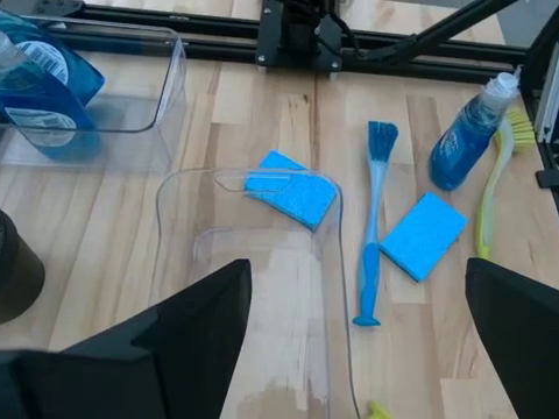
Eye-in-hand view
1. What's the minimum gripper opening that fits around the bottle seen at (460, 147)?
4.8 cm wide.
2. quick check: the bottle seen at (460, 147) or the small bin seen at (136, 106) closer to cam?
The bottle, by the look of it.
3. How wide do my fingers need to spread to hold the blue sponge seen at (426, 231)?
Looks like 6.1 cm.
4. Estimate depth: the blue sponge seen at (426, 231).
About 45.4 cm from the camera.
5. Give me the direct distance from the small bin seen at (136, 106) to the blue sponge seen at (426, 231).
About 41.5 cm apart.
